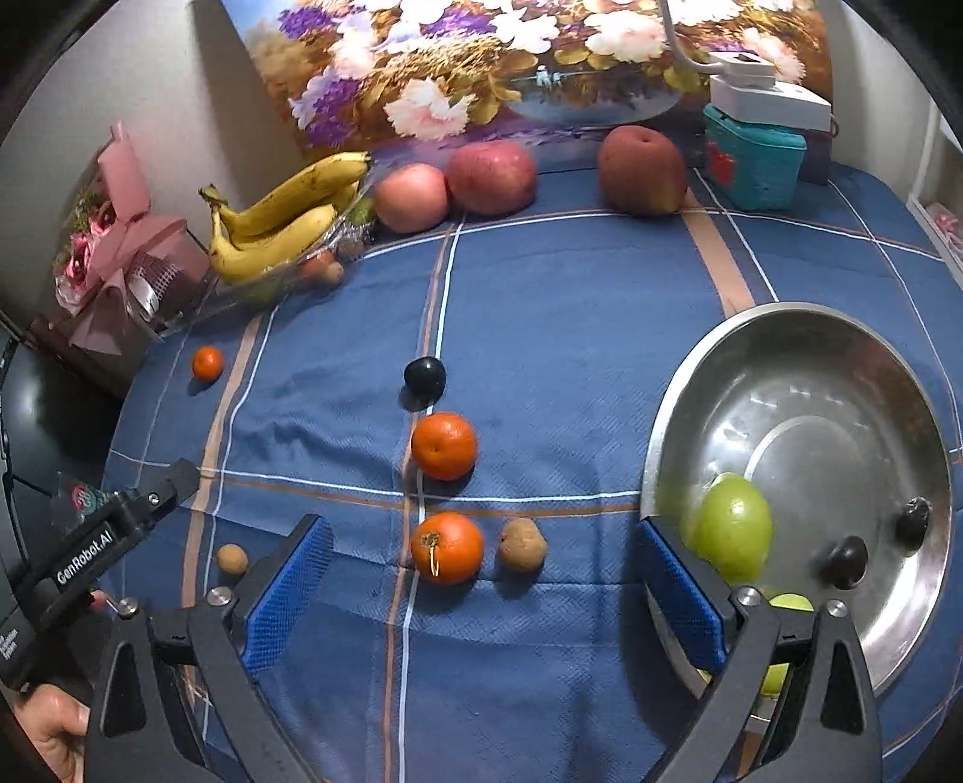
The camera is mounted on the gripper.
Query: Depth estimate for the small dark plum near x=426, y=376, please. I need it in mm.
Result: 223 millimeters
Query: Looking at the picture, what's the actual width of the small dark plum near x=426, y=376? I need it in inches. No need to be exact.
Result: 1 inch
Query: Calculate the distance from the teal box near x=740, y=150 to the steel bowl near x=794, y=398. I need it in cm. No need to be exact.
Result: 20 centimeters
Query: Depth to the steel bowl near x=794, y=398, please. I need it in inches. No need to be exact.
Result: 6 inches
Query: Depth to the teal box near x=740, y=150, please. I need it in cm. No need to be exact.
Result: 18 centimeters
